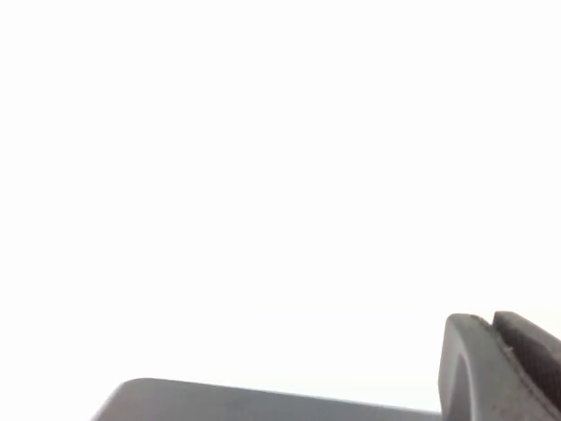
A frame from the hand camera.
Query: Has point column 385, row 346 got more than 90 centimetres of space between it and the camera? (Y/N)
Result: N
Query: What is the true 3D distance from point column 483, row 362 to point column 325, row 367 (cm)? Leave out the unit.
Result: 52.0
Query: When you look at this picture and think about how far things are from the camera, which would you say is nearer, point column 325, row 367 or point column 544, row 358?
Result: point column 544, row 358
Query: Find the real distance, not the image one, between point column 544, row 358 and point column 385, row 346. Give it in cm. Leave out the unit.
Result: 51.3
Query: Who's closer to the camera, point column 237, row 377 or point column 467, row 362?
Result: point column 467, row 362
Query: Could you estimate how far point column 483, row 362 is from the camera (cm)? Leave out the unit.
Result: 9.2
